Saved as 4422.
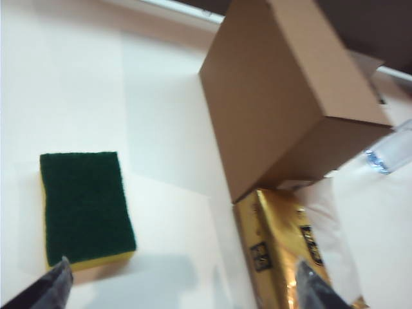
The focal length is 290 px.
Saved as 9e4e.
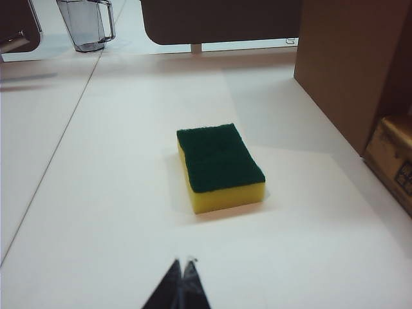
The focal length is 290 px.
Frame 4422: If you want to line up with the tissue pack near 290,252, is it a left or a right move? Right!
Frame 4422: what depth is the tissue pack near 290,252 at The camera is 29 cm from the tissue pack near 290,252.
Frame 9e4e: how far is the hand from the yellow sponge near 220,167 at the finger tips My estimate: 19 cm.
